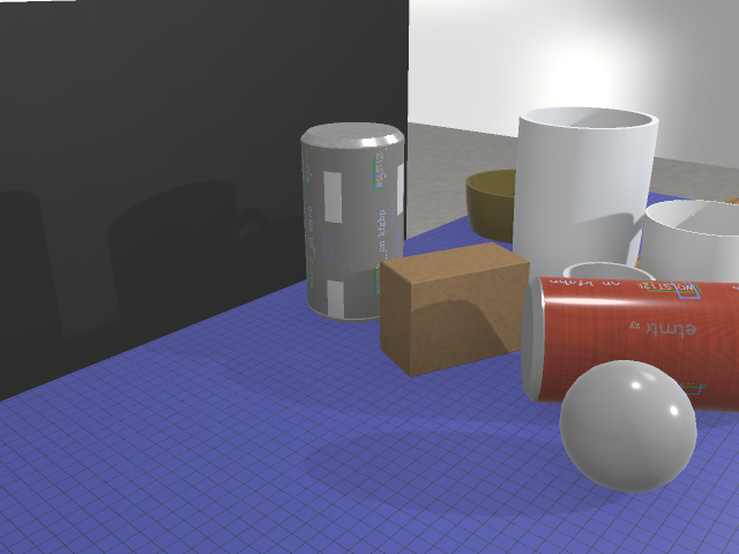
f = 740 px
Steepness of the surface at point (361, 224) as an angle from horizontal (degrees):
90
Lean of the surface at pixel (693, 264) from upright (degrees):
2
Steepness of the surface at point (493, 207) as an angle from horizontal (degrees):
86
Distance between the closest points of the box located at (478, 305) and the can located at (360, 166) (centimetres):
4
